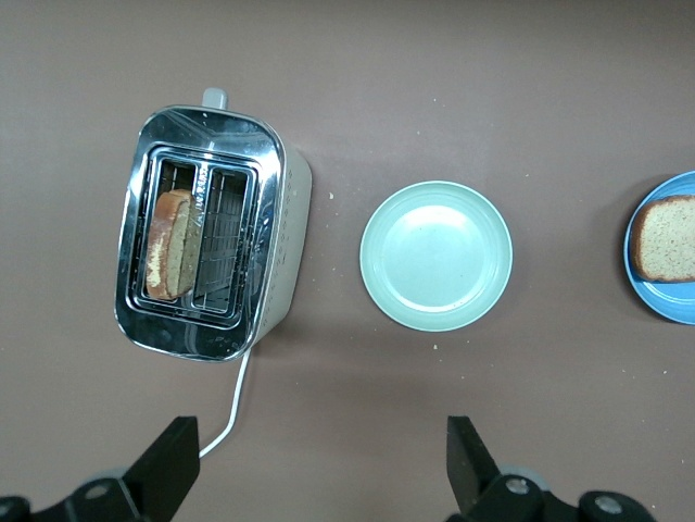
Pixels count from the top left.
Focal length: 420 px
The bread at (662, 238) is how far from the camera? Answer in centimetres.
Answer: ~51.8 centimetres.
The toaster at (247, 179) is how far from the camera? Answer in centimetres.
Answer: ~42.7 centimetres.
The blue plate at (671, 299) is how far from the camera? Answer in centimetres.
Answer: ~54.8 centimetres.
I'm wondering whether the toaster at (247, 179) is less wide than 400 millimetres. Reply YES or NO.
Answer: YES.
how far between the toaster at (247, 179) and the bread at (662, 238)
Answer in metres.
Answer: ~0.504 metres.
